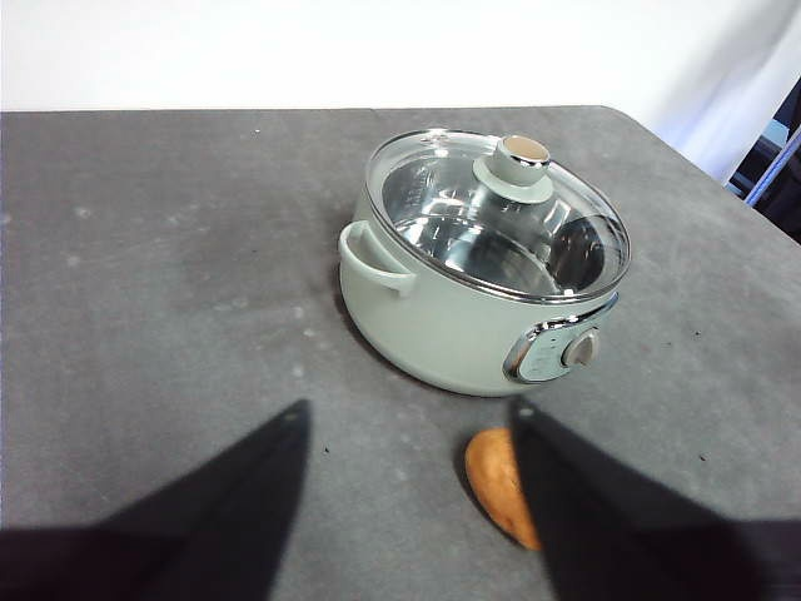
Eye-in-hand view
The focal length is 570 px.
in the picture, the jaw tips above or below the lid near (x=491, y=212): Below.
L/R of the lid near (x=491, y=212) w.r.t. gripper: Right.
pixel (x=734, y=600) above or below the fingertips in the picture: Below.
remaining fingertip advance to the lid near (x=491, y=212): 38 centimetres.
